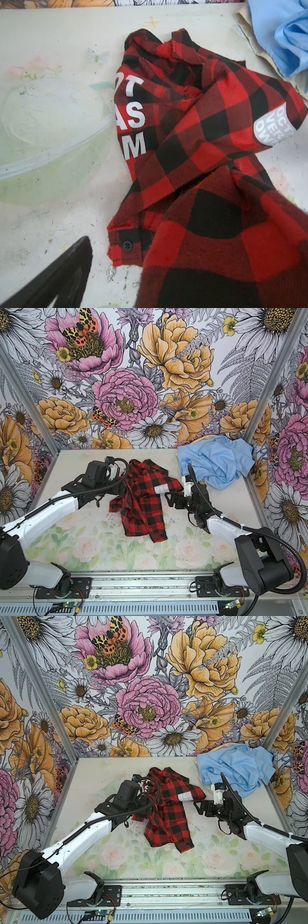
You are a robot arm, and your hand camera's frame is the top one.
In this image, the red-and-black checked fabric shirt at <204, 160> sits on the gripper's right.
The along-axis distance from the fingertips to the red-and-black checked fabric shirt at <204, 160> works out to 5.0 inches.
